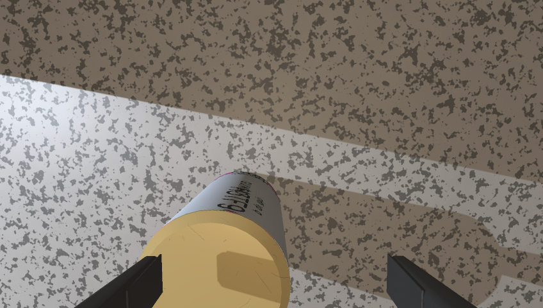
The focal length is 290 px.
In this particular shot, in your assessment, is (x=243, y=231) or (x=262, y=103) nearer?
(x=243, y=231)

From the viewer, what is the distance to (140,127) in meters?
0.236

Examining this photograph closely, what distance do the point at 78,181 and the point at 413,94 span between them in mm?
280

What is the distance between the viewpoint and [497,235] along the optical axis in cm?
24.5

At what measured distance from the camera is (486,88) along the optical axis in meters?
0.235

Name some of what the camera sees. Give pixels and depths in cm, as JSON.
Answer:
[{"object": "can", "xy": [225, 248], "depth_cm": 11.9}]

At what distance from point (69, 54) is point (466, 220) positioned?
1.143ft

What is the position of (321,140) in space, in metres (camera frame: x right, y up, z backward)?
(0.041, 0.011, -0.238)

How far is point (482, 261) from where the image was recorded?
24.7 centimetres

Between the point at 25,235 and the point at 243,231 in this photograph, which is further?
the point at 25,235

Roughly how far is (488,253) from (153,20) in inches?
13.10

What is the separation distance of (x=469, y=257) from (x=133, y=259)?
0.924 ft

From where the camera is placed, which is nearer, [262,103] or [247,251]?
[247,251]

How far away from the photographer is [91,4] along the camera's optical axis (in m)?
0.228

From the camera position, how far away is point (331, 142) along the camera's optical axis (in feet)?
0.780

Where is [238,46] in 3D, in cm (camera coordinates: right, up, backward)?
(-2.6, 8.4, -23.1)

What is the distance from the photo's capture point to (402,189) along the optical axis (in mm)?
241

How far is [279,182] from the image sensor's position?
9.46 inches
